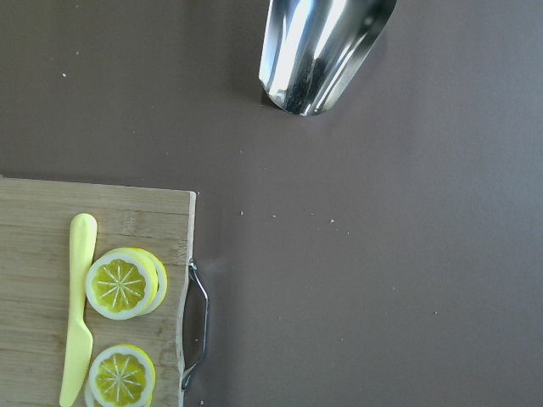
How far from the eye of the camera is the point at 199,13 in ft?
1.160

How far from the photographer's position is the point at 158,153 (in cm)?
35.8

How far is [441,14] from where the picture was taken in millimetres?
343

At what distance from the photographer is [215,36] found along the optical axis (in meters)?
0.353

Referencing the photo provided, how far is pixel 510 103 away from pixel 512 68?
30mm

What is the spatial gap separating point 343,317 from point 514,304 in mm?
151

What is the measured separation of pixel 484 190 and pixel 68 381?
40.2 centimetres

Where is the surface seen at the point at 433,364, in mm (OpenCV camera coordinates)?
(144, 145, 350)

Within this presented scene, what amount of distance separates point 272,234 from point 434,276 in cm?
14.9

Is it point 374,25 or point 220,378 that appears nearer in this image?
point 374,25

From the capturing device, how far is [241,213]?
1.167ft

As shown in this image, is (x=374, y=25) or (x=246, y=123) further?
(x=246, y=123)

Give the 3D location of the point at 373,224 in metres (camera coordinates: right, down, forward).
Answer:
(0.090, 0.020, 0.350)

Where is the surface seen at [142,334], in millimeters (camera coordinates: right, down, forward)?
(-115, 116, 344)

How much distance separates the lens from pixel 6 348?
1.152 ft

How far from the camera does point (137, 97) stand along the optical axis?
1.174 ft

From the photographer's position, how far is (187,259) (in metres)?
0.343

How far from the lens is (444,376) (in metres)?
0.350

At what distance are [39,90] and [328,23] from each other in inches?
10.58

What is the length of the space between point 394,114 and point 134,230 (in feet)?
0.819

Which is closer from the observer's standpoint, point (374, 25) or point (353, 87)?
point (374, 25)
